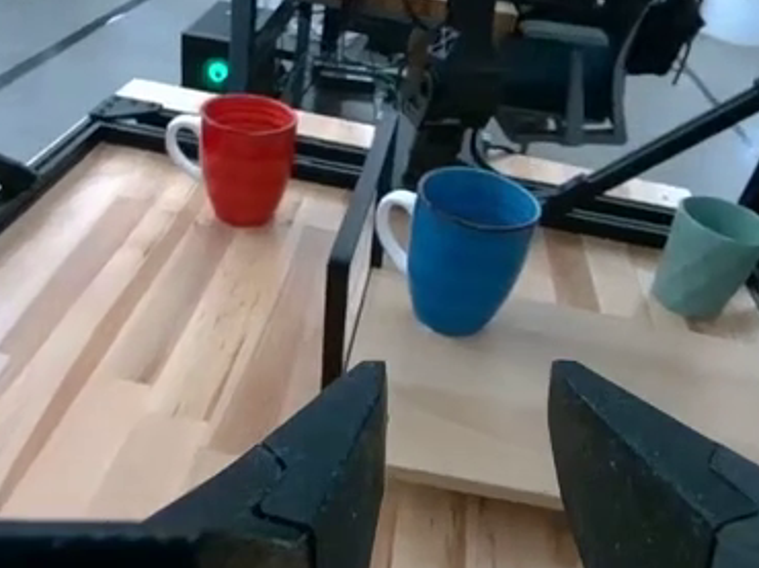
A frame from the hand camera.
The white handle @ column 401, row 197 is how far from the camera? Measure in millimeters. About 494 millimeters.
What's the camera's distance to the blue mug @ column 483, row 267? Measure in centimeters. About 45 centimeters.
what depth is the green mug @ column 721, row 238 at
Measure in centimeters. About 60 centimeters.
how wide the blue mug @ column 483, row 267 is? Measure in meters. About 0.10 meters.
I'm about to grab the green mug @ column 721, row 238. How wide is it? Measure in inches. About 3 inches.
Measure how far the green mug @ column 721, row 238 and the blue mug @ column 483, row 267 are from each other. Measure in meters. About 0.28 meters.
